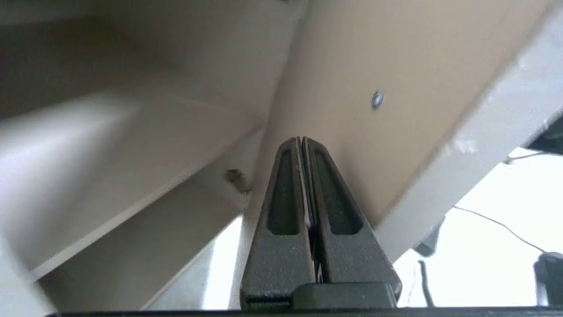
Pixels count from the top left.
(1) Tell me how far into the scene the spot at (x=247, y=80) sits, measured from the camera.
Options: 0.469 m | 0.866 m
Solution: 0.469 m
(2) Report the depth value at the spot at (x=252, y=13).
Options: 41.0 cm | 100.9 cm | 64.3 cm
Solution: 41.0 cm
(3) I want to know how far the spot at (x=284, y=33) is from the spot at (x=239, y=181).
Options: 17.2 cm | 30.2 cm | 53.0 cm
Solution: 30.2 cm
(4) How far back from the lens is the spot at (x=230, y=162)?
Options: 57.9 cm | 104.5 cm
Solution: 57.9 cm
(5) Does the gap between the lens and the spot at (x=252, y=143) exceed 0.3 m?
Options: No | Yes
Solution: Yes
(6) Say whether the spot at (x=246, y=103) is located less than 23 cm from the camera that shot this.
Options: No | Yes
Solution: No
